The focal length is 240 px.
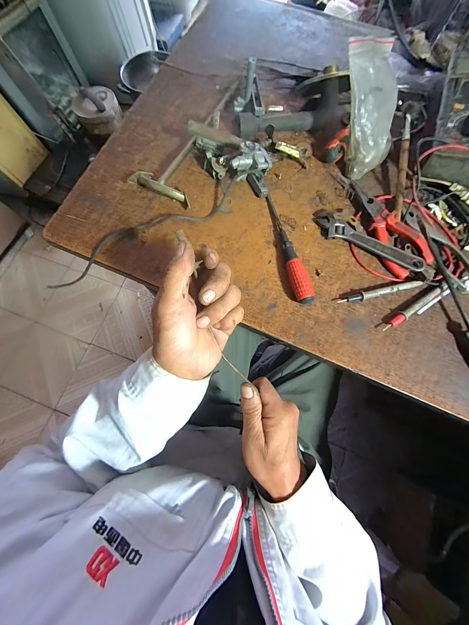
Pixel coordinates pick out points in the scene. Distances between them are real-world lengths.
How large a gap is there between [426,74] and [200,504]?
2.366 feet

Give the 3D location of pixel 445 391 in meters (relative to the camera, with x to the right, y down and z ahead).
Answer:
(0.251, 0.094, 0.283)

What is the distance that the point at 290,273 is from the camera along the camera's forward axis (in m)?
0.299

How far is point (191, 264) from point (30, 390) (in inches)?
50.16

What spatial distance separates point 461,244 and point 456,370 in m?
0.175

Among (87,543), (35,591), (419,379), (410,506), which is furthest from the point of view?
(410,506)

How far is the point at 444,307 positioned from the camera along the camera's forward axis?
1.016 feet

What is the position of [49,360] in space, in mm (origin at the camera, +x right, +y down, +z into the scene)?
(-843, 217, 1083)

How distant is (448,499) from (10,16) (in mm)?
2459

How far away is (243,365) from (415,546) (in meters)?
0.981

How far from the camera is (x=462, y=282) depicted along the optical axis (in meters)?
0.306

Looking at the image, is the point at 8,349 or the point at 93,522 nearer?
the point at 93,522

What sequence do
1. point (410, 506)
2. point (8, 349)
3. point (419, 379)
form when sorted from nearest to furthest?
point (419, 379) → point (410, 506) → point (8, 349)

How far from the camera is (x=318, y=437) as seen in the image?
1.650 ft

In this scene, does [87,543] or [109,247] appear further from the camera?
[109,247]

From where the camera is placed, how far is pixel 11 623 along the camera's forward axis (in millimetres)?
141

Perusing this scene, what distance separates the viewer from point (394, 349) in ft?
0.963

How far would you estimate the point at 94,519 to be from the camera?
0.657 feet

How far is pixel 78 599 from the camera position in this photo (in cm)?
16.5

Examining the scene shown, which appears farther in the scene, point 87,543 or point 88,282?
point 88,282

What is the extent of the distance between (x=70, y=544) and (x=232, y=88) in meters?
0.588

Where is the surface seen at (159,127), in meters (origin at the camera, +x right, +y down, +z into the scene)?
(-0.118, -0.289, 0.372)

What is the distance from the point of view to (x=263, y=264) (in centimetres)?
31.9
